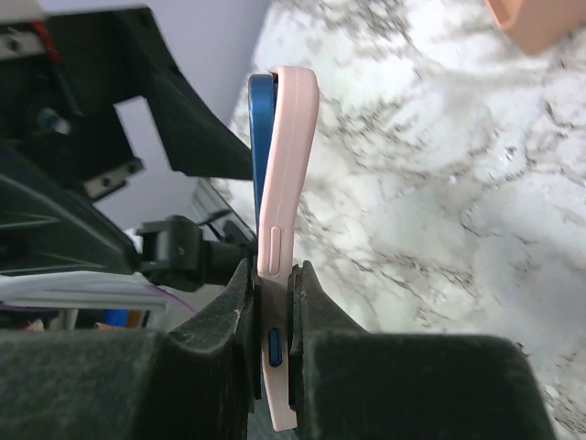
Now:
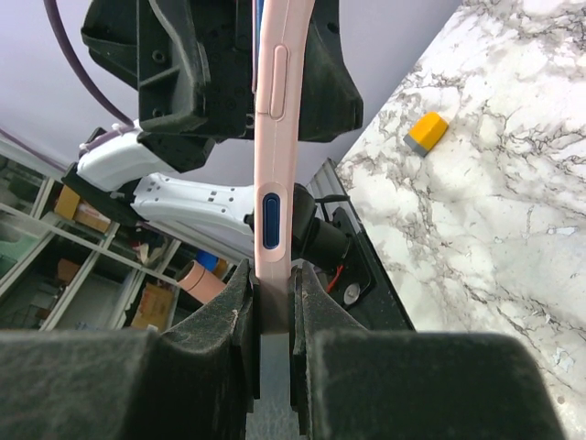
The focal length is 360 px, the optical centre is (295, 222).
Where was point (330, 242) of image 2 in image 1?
[227, 259]
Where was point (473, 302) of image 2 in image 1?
[363, 274]
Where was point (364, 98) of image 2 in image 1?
[215, 107]
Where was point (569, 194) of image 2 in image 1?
[403, 158]
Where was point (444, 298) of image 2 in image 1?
[340, 277]
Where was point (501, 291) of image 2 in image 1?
[379, 256]
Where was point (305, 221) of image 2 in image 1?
[195, 249]
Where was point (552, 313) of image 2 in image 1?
[420, 263]
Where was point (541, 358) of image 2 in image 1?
[423, 303]
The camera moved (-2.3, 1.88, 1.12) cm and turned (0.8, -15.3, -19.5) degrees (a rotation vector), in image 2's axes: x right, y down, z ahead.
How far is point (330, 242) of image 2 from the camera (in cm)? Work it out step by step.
Same point in image 1: (227, 259)
Lens distortion: small
With the camera's turn undone = (227, 259) rotated by (-0.8, 15.3, 19.5) degrees = (313, 255)
Parallax in x = 313 - 330 = -17 px
Pixels from centre = 313 - 295 = 18 px
Depth = (focal length * move right - pixels from centre * move ahead) / parallax = (360 * (-2.3) - 18 * 1.12) / (-17) = (-828 - 20.16) / (-17) = -848.16 / (-17) = 49.9 cm
